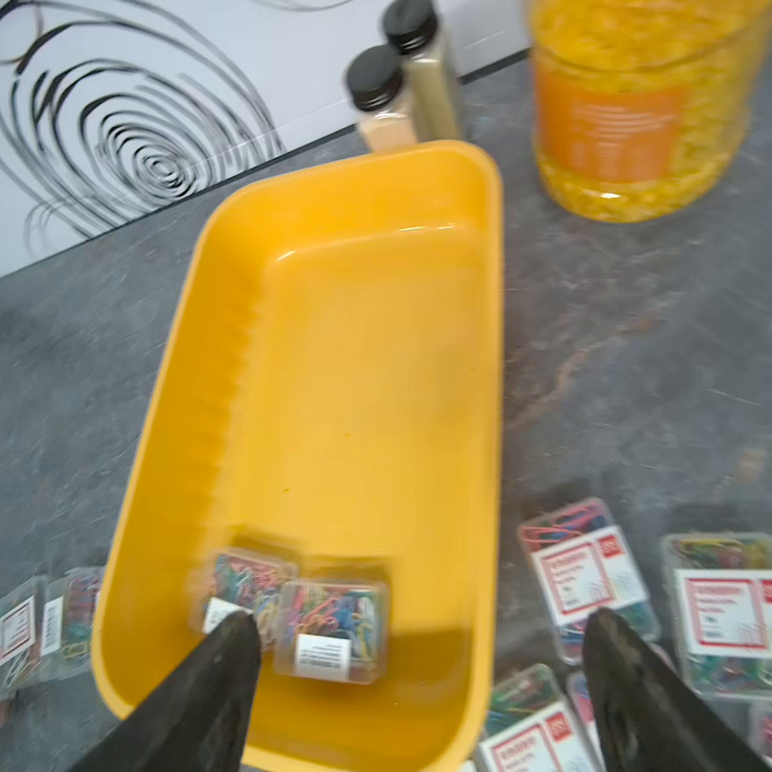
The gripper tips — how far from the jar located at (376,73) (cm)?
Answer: About 32.1 centimeters.
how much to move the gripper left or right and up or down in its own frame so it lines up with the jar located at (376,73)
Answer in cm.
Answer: Move 3.3 centimeters to the left and 13.4 centimeters up.
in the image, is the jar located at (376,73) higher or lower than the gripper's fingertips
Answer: The jar located at (376,73) is higher in the image.
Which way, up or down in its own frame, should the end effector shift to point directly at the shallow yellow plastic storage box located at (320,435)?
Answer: The gripper should go down.
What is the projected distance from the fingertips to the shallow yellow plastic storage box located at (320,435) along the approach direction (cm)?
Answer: 22.2 centimeters.
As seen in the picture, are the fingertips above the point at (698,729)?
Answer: Yes.
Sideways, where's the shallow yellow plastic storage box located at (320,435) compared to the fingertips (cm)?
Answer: Just about 8.1 centimeters to the left.
